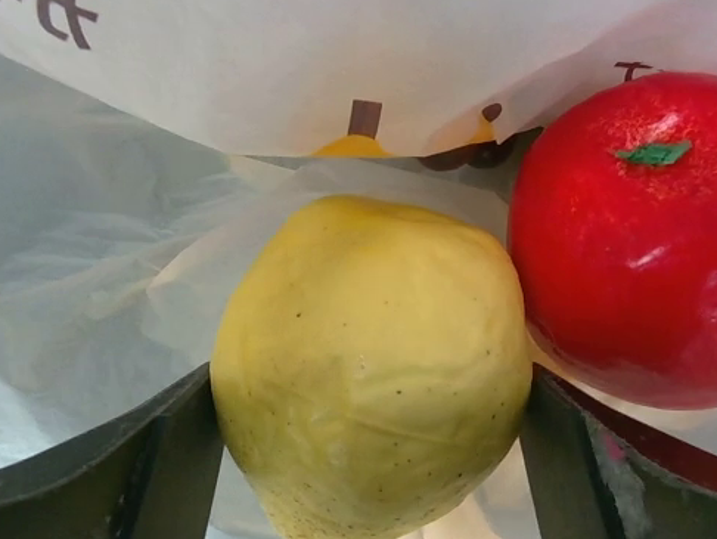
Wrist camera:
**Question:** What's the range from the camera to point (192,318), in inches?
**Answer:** 8.4

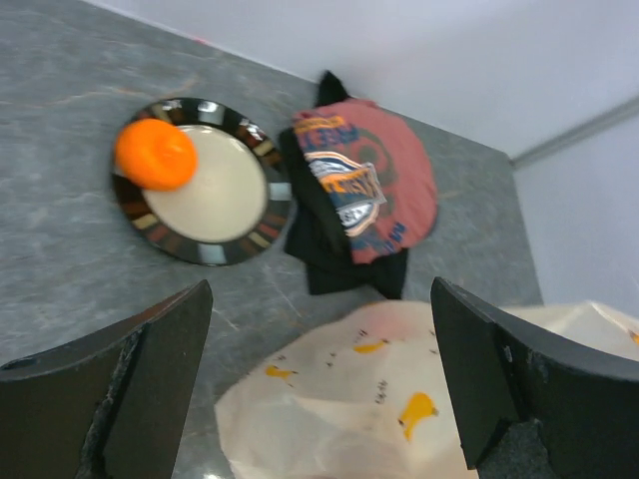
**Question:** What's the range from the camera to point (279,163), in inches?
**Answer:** 21.5

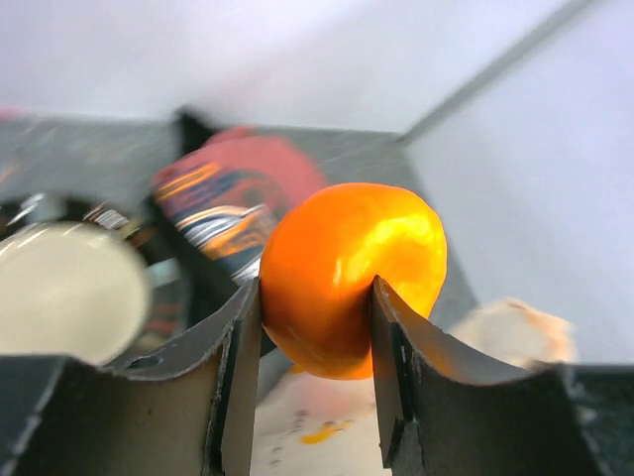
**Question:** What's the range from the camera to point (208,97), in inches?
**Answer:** 22.0

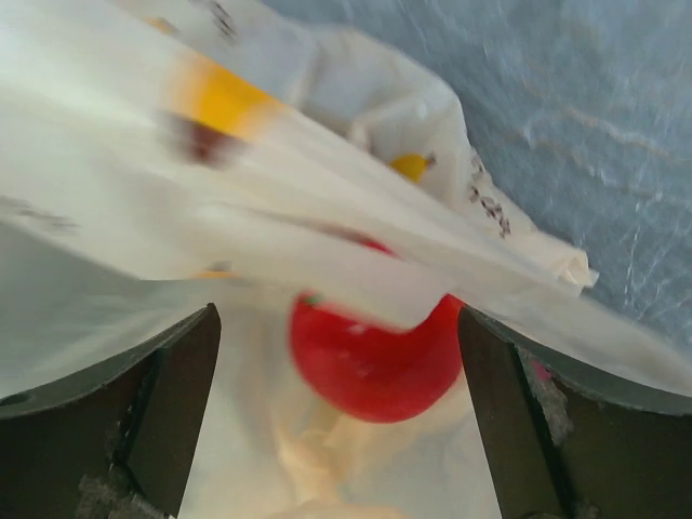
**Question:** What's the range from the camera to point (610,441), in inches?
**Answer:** 2.6

